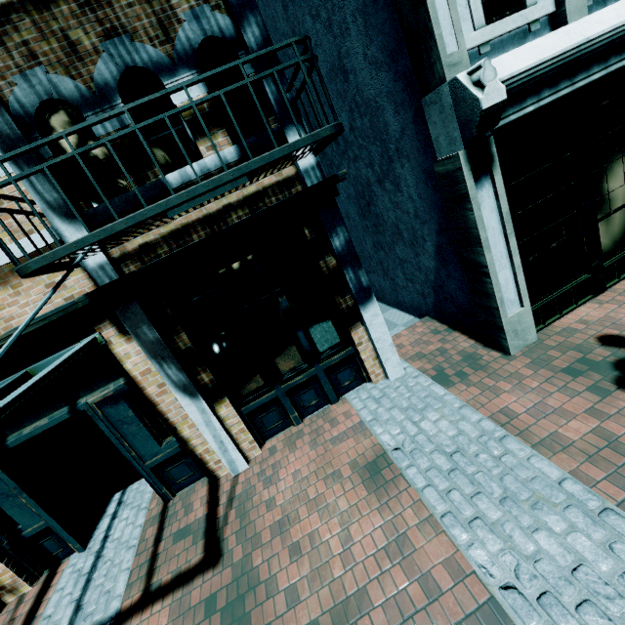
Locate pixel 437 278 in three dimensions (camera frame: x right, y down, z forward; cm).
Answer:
(232, -63, 582)

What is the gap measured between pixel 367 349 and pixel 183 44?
4.78 metres

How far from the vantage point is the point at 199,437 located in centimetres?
486

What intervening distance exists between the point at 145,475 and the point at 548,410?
5.68m

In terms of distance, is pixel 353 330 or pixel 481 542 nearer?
pixel 481 542

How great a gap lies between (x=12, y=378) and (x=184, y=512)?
299cm

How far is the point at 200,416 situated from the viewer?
4.62 m

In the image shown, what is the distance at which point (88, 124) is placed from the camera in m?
2.53

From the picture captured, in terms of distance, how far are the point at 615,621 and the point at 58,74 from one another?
6901 mm

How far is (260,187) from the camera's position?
4.27m

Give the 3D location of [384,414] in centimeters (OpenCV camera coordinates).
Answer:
(109, 154, 473)

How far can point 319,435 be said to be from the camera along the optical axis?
4.98 meters

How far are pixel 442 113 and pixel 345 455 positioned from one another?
458cm

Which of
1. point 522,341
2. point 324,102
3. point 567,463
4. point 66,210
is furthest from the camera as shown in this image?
point 324,102

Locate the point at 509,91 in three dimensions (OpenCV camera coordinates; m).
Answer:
(2.25, -2.53, 3.57)

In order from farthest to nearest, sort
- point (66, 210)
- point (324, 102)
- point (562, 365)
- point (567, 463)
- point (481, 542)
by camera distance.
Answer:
point (324, 102) > point (562, 365) > point (66, 210) > point (567, 463) > point (481, 542)

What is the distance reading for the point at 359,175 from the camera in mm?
6562

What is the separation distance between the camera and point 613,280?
514 cm

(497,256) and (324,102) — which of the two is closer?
(497,256)

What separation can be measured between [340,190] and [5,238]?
21.0ft

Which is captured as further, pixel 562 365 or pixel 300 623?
pixel 562 365

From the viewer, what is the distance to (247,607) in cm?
317

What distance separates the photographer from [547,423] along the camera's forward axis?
354 centimetres
